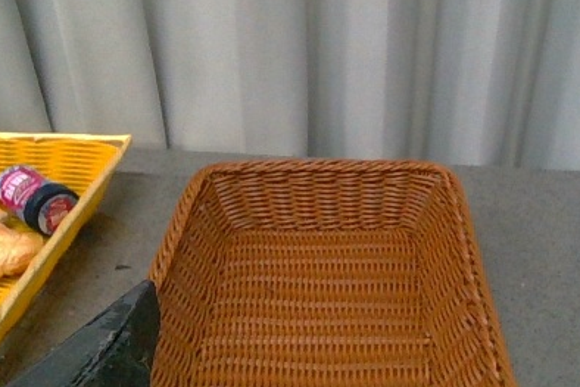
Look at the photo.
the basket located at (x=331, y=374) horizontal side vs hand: Left
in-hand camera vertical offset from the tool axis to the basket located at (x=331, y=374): 26.4 centimeters down
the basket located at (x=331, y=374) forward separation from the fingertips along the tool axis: 20.7 centimeters
